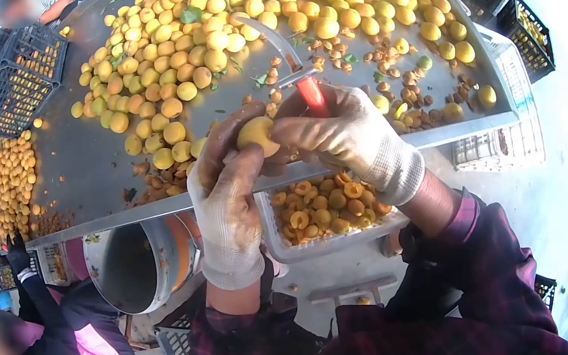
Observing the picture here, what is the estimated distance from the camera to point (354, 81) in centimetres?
39.3

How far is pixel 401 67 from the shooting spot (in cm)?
38.8

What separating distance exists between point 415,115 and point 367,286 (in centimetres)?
60.9

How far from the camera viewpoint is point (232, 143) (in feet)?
0.695

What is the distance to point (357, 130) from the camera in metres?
0.179

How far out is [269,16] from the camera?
39.2 centimetres

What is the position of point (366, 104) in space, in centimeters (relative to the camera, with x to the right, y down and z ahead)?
(7.4, -6.5, 19.1)

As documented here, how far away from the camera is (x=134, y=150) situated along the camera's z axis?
1.318ft

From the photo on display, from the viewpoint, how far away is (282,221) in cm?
65.3

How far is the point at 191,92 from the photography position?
0.402 metres

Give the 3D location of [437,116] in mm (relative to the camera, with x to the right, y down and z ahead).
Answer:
(279, -112, 345)

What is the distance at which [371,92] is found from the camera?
381 mm

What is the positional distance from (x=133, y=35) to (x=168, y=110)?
284mm

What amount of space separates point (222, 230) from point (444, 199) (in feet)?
0.671

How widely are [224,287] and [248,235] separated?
5.3 centimetres

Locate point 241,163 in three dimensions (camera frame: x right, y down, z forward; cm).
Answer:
(-3.2, -1.1, 17.8)

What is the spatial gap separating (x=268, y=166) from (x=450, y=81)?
1.429 ft

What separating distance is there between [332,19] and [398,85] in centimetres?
18.2
